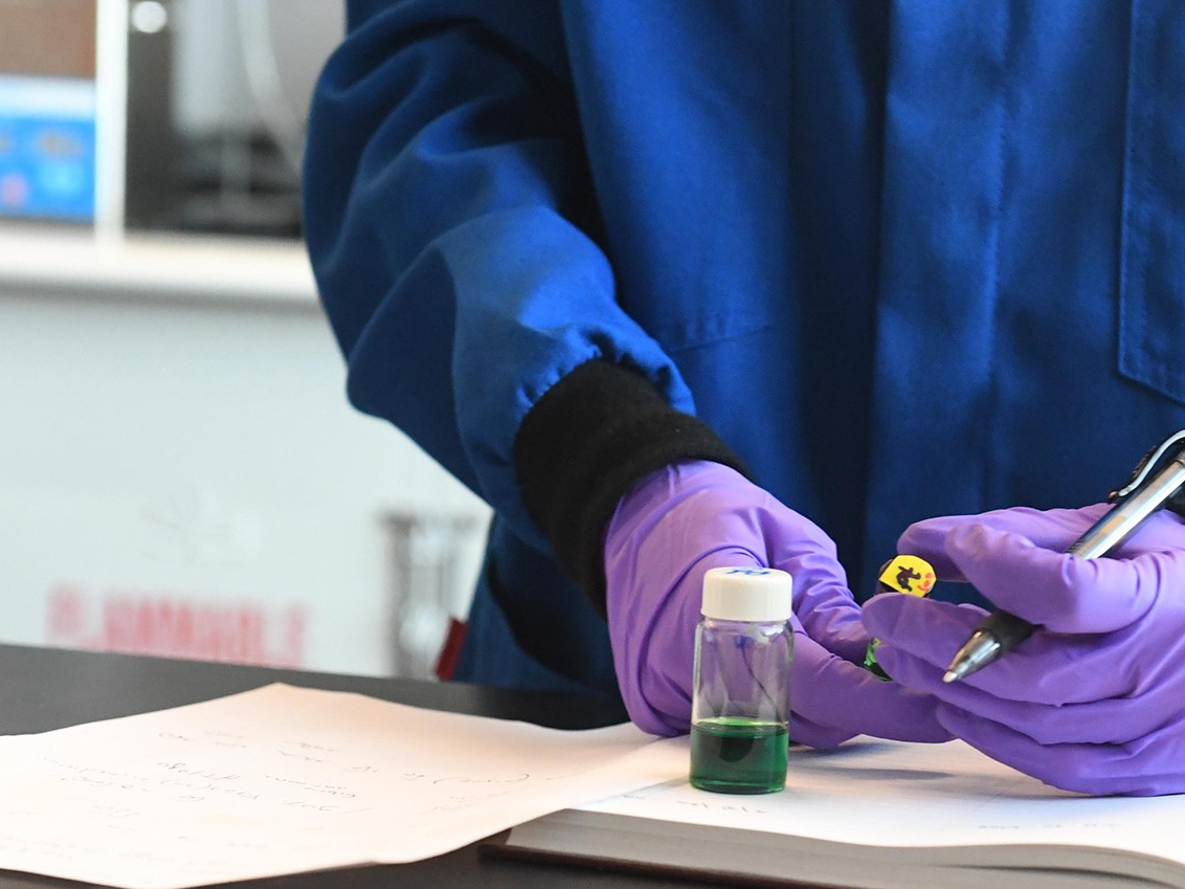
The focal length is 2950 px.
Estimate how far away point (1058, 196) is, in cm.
102.9
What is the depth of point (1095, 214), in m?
1.021
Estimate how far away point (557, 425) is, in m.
0.971
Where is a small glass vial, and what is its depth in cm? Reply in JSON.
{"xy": [742, 682], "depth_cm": 84.8}
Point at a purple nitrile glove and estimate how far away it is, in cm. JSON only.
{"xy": [1096, 648], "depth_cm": 81.8}
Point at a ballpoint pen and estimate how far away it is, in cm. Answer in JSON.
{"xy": [1098, 537], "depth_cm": 83.2}
